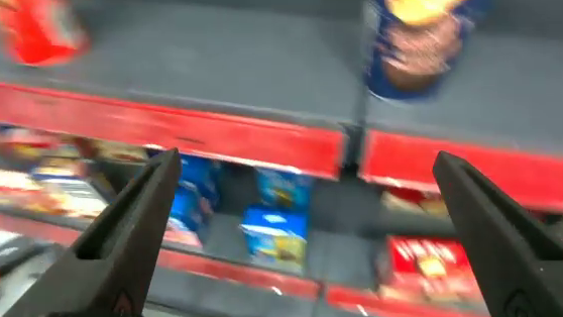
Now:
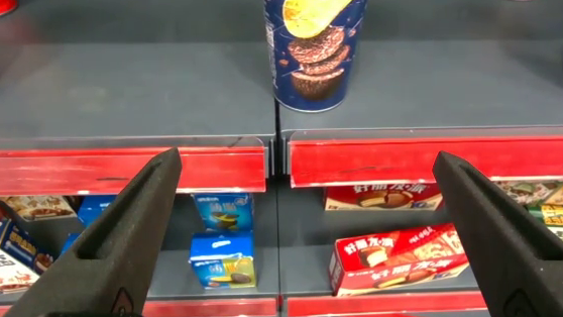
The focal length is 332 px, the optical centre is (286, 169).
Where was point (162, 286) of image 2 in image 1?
[214, 246]
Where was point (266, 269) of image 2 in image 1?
[315, 251]
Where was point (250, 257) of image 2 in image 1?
[301, 238]
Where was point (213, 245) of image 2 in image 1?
[266, 218]
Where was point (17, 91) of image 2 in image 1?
[121, 43]
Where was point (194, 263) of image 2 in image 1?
[246, 232]
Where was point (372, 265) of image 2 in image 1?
[427, 273]
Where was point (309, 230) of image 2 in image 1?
[366, 223]
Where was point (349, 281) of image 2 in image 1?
[396, 282]
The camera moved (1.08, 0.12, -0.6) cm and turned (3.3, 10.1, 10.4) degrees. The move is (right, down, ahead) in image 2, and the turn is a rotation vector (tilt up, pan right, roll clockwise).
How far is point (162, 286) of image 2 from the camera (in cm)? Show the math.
Match in image 1: (214, 246)
Lens distortion: small
With the camera's turn undone = (214, 246) rotated by (-3.3, -10.1, -10.4) degrees = (167, 289)
Disparity in x = 167 - 162 = 5 px, too small to triangulate
Depth ≈ 55.4 cm
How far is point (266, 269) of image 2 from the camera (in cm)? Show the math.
Match in image 1: (315, 251)
Lens distortion: small
With the camera's turn undone = (315, 251) rotated by (-3.3, -10.1, -10.4) degrees = (273, 270)
Disparity in x = 273 - 266 = 7 px, too small to triangulate
Depth ≈ 58.3 cm
